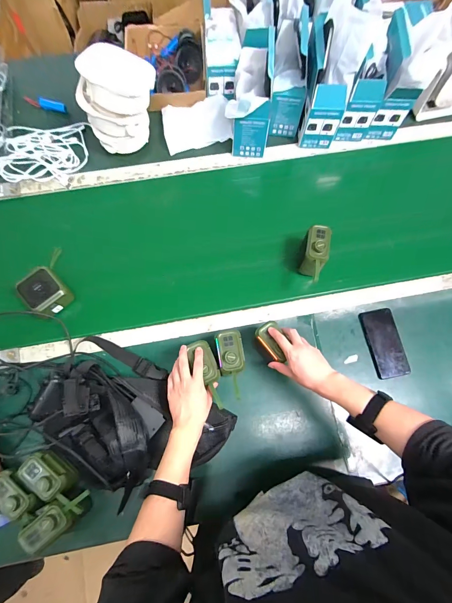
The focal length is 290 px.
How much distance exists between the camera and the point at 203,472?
0.569m

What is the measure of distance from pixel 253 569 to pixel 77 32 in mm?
2075

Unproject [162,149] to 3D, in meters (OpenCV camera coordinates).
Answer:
(-0.168, -0.389, 0.835)

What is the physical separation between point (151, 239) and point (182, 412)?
1.897 feet

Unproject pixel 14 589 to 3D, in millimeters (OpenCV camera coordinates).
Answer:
(-820, 1127, 979)

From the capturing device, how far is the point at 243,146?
79.7 centimetres

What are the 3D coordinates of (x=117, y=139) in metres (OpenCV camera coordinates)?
(-0.258, -0.376, 0.761)

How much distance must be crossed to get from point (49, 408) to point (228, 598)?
1.633 ft

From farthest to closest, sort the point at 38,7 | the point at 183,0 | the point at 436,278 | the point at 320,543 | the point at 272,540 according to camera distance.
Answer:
the point at 183,0
the point at 38,7
the point at 436,278
the point at 272,540
the point at 320,543

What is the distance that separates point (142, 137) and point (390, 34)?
61.5 cm

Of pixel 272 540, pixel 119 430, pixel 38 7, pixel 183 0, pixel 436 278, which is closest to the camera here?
pixel 272 540

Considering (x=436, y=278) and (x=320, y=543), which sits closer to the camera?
(x=320, y=543)

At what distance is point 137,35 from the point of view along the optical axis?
0.886 m

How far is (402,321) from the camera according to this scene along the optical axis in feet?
2.323

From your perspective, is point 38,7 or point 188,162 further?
point 38,7

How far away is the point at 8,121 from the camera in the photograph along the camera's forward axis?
0.865 metres

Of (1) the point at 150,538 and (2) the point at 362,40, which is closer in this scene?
(1) the point at 150,538

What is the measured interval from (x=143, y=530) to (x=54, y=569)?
1.282 meters

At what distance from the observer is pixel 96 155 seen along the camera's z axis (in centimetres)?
82.1

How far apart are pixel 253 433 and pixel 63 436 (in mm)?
383

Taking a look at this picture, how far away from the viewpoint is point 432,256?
96.5cm

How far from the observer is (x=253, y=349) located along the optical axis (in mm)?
645

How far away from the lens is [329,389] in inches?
18.48
